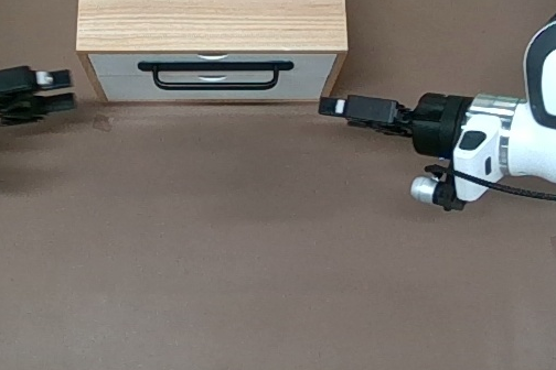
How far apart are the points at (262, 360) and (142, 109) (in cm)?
40.9
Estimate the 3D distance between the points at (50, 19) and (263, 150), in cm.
40.6
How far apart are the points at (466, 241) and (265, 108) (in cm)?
35.3
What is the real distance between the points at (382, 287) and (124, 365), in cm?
38.0
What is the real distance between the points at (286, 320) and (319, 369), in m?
0.078
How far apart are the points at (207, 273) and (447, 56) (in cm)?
50.8
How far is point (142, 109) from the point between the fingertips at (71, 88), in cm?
20.7
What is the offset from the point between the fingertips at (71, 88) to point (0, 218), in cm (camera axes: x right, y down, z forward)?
-13.0, 18.9, 13.4
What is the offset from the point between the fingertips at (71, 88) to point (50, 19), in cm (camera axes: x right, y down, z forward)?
-8.1, -11.9, 24.1
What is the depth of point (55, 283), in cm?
103.1
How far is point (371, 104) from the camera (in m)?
0.814
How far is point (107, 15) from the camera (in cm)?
93.1
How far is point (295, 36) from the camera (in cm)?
92.1
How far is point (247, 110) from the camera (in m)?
1.115
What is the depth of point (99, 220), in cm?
106.2
